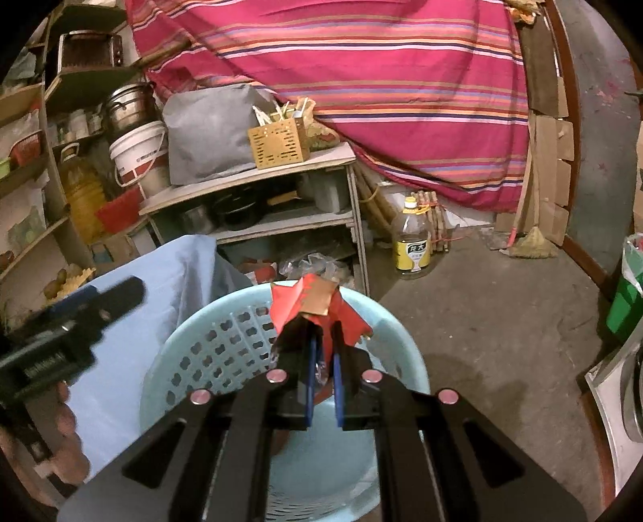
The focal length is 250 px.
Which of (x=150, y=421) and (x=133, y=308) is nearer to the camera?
(x=133, y=308)

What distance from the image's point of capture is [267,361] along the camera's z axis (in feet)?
1.03

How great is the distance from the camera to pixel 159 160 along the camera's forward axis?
84.9 cm

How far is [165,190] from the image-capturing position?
906mm

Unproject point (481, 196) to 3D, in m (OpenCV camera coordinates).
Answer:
(0.799, -0.336, 1.026)

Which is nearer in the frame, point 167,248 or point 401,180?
point 167,248

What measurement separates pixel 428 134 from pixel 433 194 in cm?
28.1

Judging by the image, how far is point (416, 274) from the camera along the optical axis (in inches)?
38.75

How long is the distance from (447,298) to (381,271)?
318 millimetres

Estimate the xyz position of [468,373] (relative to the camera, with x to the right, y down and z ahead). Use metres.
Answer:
(0.443, 0.332, 0.600)

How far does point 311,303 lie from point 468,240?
132.5 cm

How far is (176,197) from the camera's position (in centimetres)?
68.7

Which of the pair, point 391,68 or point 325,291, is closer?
point 325,291

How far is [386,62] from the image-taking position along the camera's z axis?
711 mm

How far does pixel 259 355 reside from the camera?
12.03 inches

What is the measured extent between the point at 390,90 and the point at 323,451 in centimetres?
110.3

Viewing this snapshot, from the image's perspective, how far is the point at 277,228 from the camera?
0.80 metres
